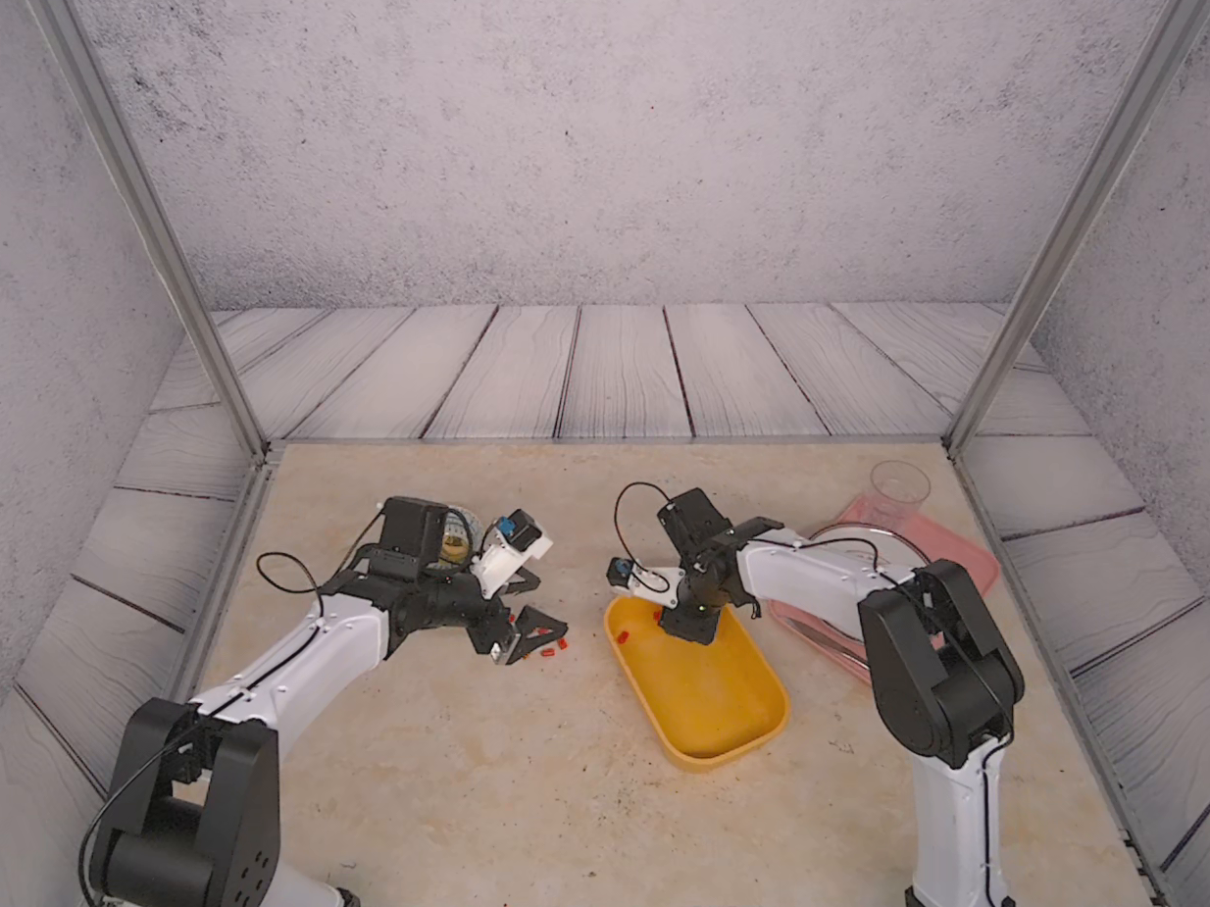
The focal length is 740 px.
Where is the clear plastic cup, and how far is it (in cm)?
(899, 493), 110.4 cm
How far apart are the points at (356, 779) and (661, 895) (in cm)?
37.4
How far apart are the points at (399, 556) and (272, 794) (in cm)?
27.7
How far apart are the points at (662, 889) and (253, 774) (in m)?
0.53
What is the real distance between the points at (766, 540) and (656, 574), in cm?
20.6
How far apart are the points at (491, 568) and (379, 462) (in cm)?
52.5
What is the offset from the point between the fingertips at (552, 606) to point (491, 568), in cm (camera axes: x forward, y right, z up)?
-7.7, -6.2, 5.1
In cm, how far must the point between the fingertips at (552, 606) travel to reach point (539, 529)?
12.1
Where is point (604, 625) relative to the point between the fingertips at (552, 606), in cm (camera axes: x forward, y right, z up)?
9.9, 6.4, -3.9
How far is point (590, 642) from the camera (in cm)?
99.4
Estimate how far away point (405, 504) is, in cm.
71.0
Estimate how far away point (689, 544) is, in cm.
81.4
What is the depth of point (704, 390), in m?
1.20
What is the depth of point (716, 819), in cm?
85.0
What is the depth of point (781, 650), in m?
0.99
